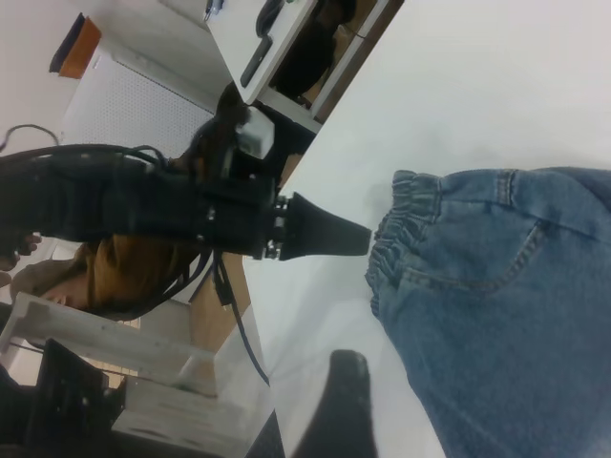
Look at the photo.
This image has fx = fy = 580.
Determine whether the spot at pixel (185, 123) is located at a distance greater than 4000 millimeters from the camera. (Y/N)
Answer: N
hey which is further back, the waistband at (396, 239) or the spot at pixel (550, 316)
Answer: the waistband at (396, 239)
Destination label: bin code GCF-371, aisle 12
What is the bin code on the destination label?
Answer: The bin code is GCF-371.
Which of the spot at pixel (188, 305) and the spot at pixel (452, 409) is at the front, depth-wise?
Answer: the spot at pixel (452, 409)
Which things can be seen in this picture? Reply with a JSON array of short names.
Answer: ["robot arm with black gripper", "denim garment", "white table", "black cable", "person in the background"]
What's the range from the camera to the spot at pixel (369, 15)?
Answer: 1613 millimeters
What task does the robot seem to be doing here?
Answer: Handling or folding a garment
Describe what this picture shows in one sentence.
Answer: A black robot arm reaches its gripper towards the elastic waist of a blue denim garment lying on a white table.
